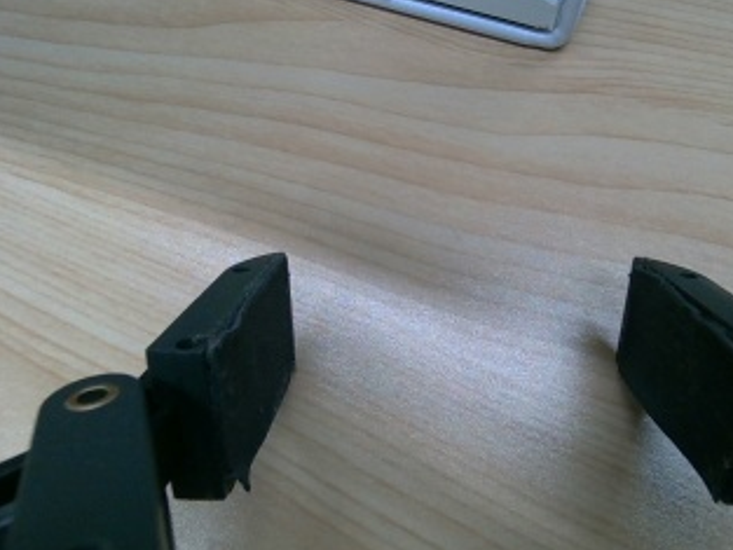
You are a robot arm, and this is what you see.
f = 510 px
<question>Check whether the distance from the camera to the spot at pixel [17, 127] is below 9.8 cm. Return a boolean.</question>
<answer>false</answer>
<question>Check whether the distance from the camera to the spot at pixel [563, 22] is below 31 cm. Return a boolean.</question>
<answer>true</answer>
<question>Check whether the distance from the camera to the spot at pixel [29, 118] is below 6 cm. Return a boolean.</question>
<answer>false</answer>
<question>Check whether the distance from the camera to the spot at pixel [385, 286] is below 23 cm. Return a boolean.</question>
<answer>true</answer>
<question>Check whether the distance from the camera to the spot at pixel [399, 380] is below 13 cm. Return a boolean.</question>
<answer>true</answer>
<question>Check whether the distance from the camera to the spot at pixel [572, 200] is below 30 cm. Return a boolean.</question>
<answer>true</answer>
